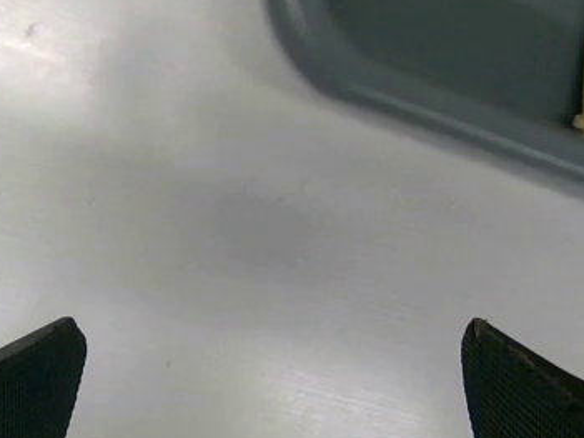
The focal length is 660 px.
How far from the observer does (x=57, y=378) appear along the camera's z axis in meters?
0.132

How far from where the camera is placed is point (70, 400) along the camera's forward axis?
0.137m

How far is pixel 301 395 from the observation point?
1.429ft

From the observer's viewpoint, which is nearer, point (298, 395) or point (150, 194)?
point (150, 194)

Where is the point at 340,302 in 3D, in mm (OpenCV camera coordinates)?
(32, 55, 428)

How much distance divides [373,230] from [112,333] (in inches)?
6.93

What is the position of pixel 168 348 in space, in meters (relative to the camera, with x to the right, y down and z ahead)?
(-0.077, 0.082, 0.407)

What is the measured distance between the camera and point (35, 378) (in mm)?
120

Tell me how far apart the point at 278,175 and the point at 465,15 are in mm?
150

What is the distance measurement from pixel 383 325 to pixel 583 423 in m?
0.358

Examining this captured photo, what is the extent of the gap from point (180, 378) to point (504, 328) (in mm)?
230

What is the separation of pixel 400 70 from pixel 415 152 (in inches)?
6.57

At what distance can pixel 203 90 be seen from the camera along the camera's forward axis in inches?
14.97

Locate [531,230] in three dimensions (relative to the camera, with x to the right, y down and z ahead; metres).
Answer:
(0.166, 0.008, 0.451)

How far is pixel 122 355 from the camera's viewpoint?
401 mm

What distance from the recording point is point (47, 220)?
1.229 ft

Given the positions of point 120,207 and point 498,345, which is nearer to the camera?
point 498,345

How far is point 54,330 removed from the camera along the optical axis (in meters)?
0.135

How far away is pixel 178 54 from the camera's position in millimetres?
373

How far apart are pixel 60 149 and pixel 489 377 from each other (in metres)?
0.305

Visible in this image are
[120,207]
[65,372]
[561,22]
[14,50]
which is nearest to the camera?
[65,372]

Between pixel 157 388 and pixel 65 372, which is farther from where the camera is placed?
pixel 157 388

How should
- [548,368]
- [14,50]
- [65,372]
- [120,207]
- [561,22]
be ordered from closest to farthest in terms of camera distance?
[548,368]
[65,372]
[14,50]
[120,207]
[561,22]
